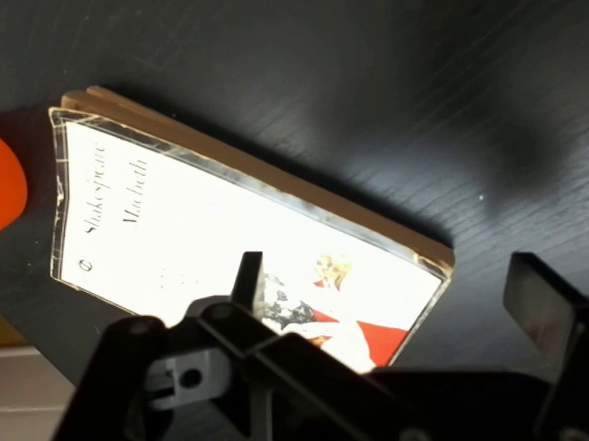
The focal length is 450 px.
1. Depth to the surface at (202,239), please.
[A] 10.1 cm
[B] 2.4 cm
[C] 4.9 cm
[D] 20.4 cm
D
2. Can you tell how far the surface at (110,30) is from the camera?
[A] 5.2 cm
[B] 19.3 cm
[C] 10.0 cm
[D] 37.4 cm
B
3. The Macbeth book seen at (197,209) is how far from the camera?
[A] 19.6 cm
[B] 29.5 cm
A
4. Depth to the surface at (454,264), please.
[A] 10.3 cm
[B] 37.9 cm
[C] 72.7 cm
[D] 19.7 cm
D
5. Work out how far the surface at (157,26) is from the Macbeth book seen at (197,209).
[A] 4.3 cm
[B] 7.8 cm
B
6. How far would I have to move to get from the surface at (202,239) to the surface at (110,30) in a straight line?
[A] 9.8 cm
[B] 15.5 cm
A
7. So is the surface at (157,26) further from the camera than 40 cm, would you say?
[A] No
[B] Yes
A
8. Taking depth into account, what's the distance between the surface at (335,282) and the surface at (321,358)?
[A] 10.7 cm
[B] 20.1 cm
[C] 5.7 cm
A
